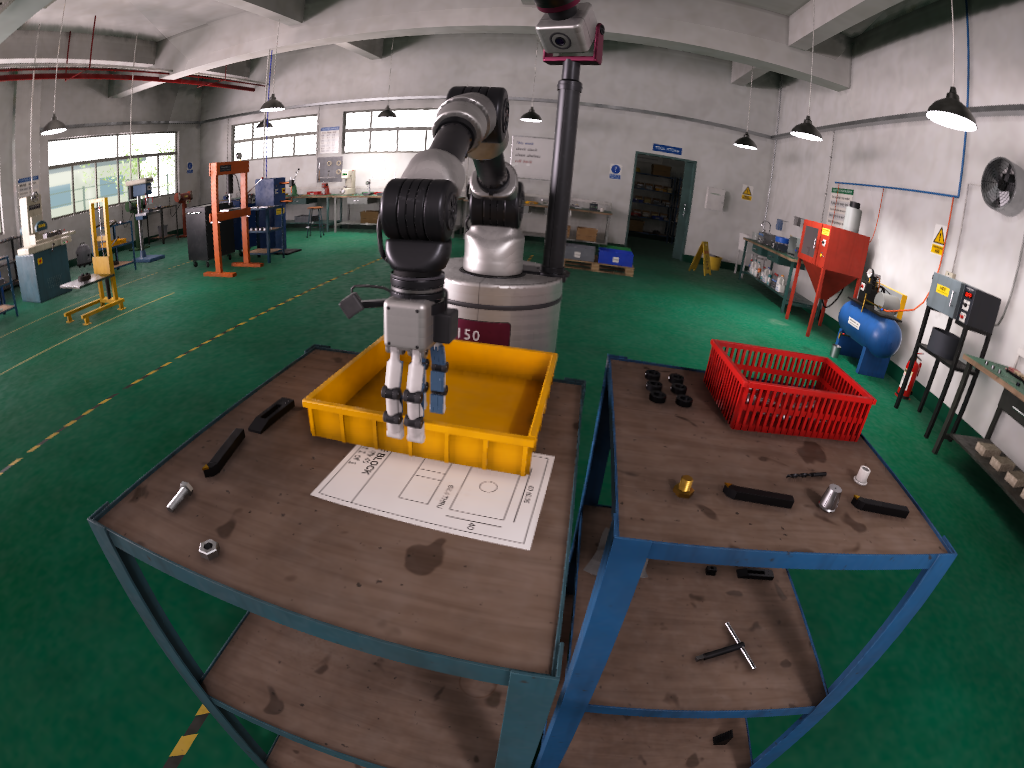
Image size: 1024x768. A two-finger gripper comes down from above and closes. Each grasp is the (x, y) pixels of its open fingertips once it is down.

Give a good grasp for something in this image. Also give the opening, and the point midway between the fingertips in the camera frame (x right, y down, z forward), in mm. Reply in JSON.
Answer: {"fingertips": [[251, 417], [283, 425]], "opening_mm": 73, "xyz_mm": [-413, 63, 735]}

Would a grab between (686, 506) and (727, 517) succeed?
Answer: No

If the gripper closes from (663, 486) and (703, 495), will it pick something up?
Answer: Yes

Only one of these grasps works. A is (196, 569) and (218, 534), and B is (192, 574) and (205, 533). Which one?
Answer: A

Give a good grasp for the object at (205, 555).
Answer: [[193, 558], [229, 545]]

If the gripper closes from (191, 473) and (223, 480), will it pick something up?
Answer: No

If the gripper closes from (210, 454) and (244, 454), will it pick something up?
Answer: Yes

